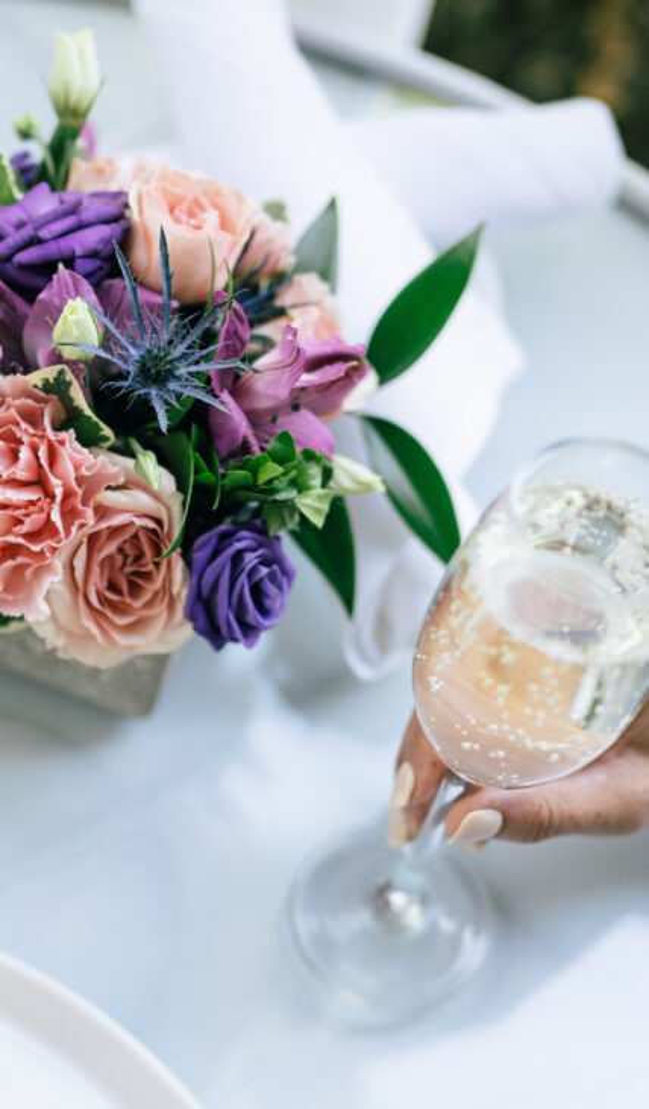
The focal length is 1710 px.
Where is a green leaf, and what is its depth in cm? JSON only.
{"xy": [422, 311], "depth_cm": 57.7}
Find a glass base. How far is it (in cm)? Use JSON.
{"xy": [387, 929], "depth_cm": 55.0}
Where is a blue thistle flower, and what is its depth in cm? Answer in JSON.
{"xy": [163, 347], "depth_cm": 47.6}
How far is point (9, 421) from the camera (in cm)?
48.1
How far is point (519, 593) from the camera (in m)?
0.473
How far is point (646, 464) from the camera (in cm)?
48.8
